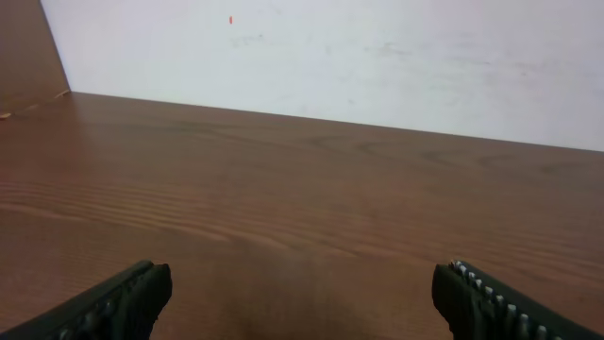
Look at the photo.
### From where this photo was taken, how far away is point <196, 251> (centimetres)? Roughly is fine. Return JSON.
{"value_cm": 31}

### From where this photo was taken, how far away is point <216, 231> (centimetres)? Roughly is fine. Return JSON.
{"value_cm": 34}

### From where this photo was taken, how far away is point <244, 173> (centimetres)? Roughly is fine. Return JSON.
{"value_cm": 44}

